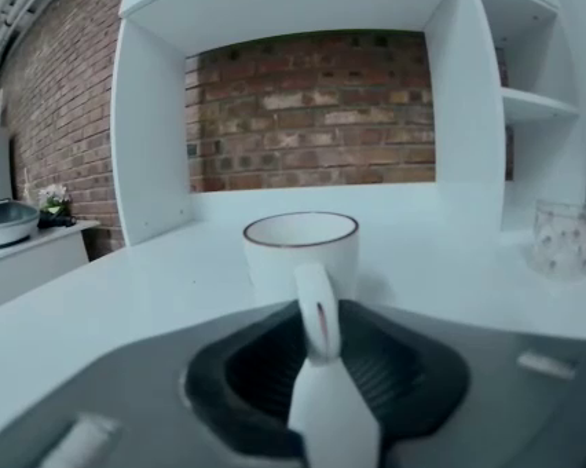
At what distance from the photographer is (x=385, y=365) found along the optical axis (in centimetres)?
7.2

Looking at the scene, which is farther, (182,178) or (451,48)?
(182,178)

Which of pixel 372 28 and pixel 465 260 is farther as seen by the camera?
pixel 372 28

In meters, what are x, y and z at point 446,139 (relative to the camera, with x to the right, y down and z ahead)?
(0.351, -0.207, 0.367)

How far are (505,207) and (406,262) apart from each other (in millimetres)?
451

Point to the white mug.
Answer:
(300, 253)

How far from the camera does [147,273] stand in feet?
0.951

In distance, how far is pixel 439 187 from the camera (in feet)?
1.435

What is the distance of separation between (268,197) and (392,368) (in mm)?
505

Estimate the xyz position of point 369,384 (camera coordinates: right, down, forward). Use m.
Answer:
(0.032, 0.070, 0.082)

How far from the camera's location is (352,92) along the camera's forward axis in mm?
483

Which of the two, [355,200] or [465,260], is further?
[355,200]

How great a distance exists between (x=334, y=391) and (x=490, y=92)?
1.427ft

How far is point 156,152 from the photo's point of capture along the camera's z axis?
17.23 inches

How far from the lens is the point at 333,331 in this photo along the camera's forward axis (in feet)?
0.346

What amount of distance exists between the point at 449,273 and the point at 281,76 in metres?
0.627

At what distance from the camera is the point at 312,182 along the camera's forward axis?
0.588 meters

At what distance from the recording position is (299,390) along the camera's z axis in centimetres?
11.8
